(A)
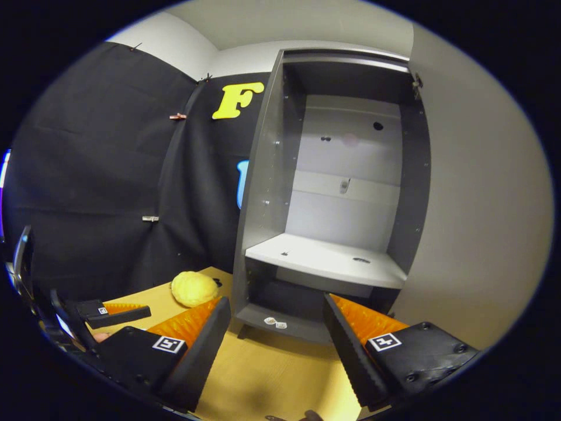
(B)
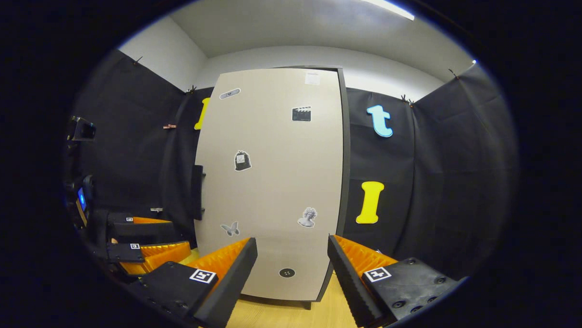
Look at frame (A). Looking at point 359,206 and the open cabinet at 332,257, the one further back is point 359,206.
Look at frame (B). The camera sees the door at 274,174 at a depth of thirteen inches.
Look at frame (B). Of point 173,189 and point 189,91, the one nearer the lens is point 173,189.
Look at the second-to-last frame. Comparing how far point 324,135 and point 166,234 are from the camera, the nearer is point 324,135.
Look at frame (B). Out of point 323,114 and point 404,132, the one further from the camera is point 404,132.
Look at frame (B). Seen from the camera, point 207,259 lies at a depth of three inches.
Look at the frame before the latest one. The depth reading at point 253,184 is fourteen inches.
